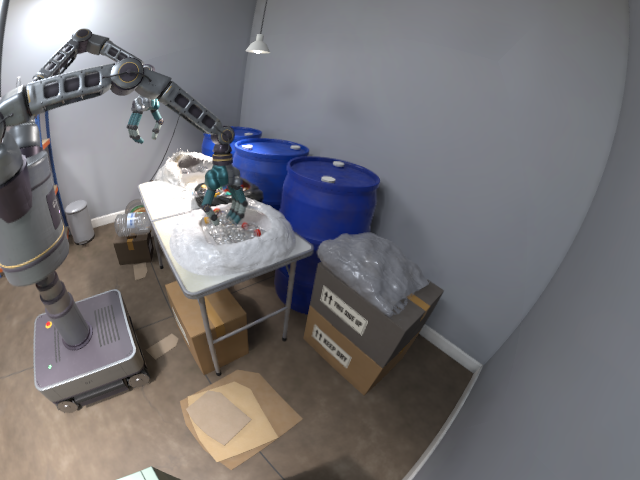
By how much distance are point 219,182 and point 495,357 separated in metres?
1.728

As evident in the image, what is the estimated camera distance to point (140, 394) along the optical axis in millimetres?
989

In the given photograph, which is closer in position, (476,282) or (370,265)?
(370,265)

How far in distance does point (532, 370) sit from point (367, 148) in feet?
5.074

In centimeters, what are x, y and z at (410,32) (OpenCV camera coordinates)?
(53.9, -123.7, 116.5)

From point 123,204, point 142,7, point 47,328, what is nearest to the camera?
point 47,328

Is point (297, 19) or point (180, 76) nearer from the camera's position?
point (297, 19)

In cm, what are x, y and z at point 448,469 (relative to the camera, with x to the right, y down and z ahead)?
(44.6, 79.7, 58.9)

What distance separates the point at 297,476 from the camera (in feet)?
2.764

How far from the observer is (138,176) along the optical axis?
224.0cm

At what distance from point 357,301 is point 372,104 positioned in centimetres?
123.3

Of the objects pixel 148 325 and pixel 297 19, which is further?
pixel 297 19

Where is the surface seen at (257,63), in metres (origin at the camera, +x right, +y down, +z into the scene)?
(-0.651, -1.839, 2.269)

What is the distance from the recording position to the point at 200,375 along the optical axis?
47.23 inches

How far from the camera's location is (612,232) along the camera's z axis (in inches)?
17.88

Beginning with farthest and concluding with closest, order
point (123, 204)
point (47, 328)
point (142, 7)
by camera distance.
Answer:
point (123, 204), point (142, 7), point (47, 328)

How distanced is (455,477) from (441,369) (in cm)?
104.3

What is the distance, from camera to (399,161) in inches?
60.05

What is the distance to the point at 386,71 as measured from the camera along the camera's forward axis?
137.9 centimetres

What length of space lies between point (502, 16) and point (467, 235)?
4.117ft

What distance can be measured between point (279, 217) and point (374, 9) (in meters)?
1.534

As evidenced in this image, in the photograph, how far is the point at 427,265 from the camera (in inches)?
61.80

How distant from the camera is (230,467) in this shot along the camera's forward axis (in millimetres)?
816
